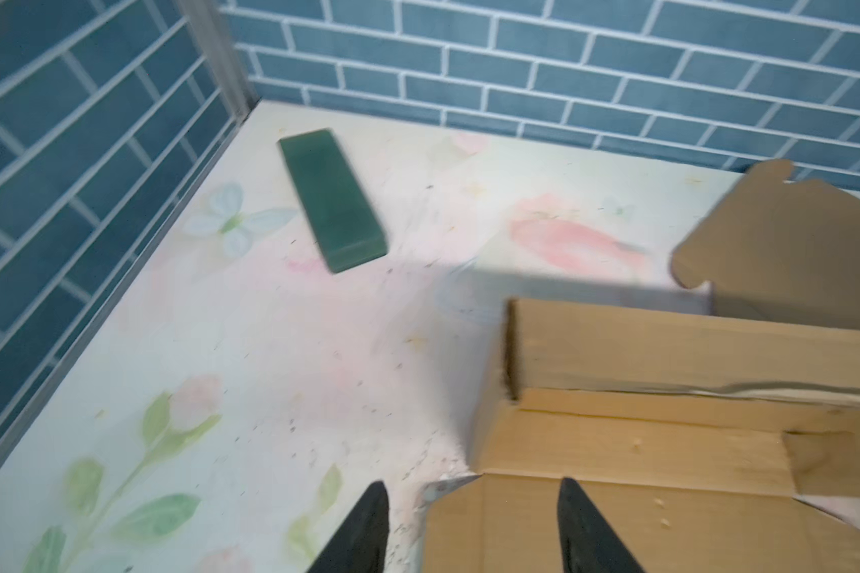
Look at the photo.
How broad is the green block? In cm, please. Digits only.
6.5
Measure the green block near (346, 228) to the cardboard near (798, 253), straight line. In cm, please. Digits only.
56.9
